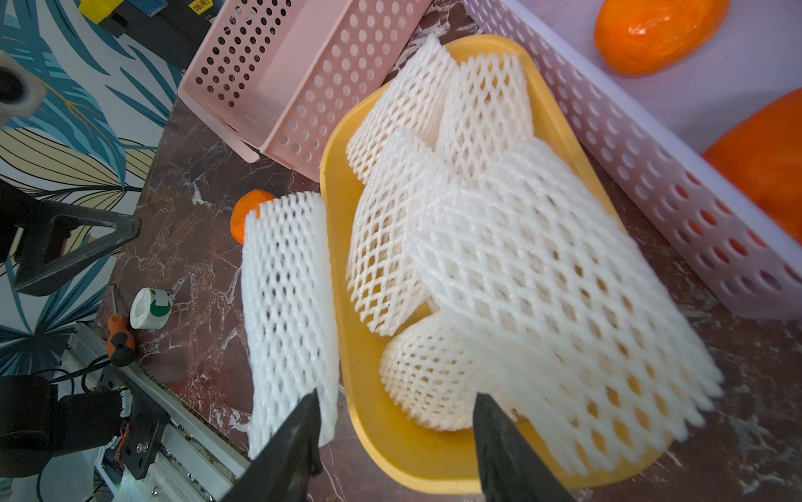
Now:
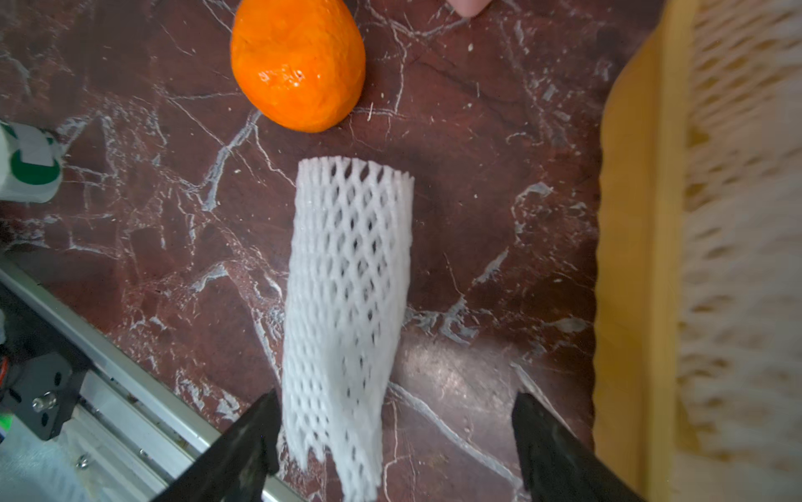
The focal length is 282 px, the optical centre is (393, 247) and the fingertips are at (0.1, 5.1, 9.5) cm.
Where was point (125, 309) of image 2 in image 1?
[189, 375]
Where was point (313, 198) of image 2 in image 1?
[257, 271]
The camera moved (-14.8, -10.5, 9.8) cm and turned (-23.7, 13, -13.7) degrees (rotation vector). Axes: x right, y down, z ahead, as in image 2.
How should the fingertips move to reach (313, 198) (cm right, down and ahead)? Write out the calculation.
Match in image 1: (257, 271)
Lens distortion: small
Corrected for the turn = (257, 271) rotated by (23.7, -13, 13.7) degrees = (163, 93)
Shift in x = 163 - 313 = -150 px
Pixels from centre = 163 - 393 = -230 px
Depth = (focal length · move right - pixels from centre · move ahead) / shift = (282 · (-14.8) - (-230) · 9.8) / (-150) = (-4173.6 - (-2254)) / (-150) = -1919.6 / (-150) = 12.8 cm
Right of the camera ≈ -3.6 cm
Down from the camera ≈ -2.0 cm
Offset = (right, down, depth) - fingertips = (-3.6, -2.0, 12.8) - (0.1, 5.1, 9.5) = (-3.7, -7.1, 3.3) cm
Would the fingertips close on that exact spot? no
